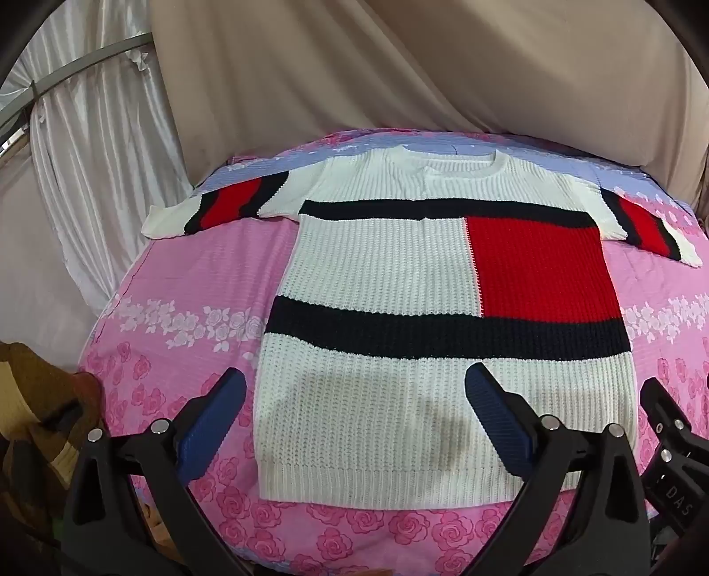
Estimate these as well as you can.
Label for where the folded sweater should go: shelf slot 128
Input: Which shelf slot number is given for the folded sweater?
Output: The folded sweater should go in shelf slot 128.
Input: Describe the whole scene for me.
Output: A knitted sweater is spread out with its sleeves stretched to the sides on a flowered sheet. Cloth hangs behind it and at the left, and black gripper jaws with blue pads reach in from the bottom.
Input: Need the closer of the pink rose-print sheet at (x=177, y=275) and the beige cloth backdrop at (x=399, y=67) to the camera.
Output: The pink rose-print sheet.
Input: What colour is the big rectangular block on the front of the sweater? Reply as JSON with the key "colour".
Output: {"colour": "red"}
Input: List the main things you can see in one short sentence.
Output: I can see a knitted sweater, a flowered sheet, cloth hangings, a brown patterned fabric at the left edge and black gripper parts.
